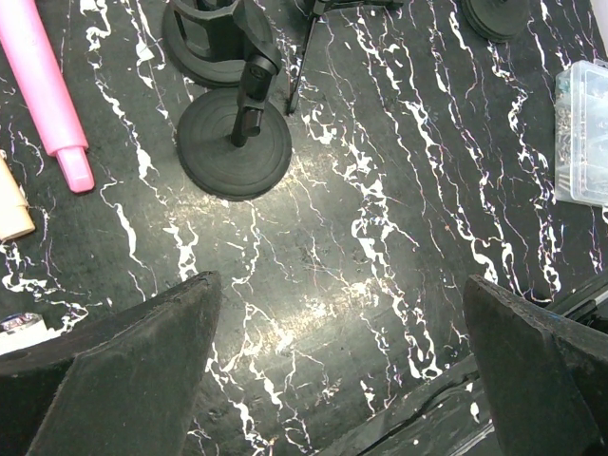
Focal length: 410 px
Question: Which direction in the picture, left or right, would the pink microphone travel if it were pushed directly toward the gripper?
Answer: right

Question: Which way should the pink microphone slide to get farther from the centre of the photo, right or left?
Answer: left

